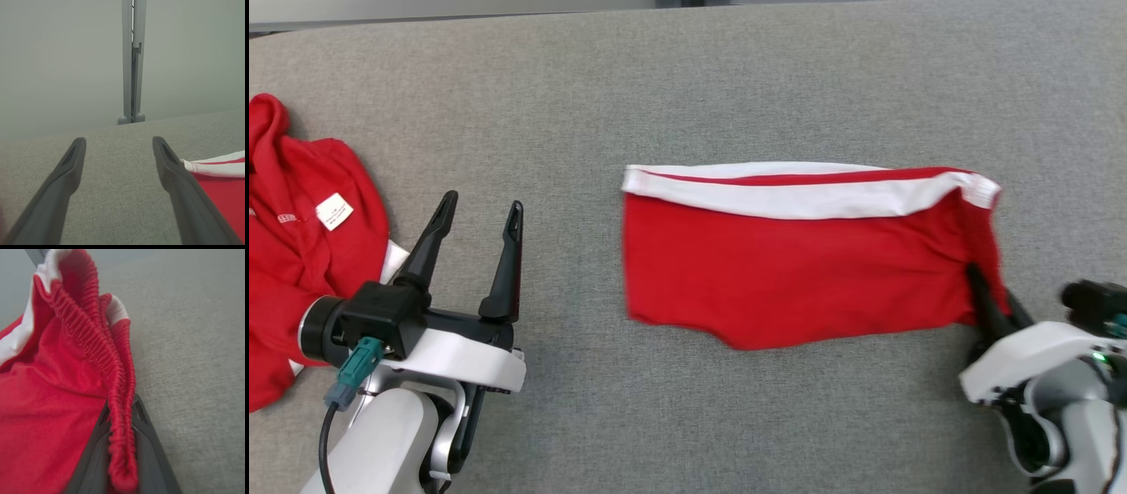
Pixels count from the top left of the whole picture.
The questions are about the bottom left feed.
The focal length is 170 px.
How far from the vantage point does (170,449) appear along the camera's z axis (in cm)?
8.2

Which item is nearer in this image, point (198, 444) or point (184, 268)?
point (198, 444)

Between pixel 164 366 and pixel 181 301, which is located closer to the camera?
pixel 164 366

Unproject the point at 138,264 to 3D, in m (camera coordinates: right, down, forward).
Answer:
(0.021, -0.147, 0.241)

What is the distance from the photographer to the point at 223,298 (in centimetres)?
14.0

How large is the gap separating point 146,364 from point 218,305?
0.077 meters

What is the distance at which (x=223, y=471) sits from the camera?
71 millimetres

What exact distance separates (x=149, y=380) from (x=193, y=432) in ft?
0.135

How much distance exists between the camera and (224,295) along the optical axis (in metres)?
0.141

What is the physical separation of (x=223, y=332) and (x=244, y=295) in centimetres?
4.6

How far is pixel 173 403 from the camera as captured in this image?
0.314ft

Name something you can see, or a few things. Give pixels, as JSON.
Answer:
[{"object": "gathered elastic waistband", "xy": [94, 340]}]

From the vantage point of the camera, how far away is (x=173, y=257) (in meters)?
0.219

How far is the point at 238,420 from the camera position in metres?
0.082

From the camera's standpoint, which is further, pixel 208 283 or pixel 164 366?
pixel 208 283

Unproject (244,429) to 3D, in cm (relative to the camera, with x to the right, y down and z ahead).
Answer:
(5.9, 2.8, 7.9)

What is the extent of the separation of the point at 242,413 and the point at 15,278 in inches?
26.75

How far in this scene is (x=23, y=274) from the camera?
1.741ft
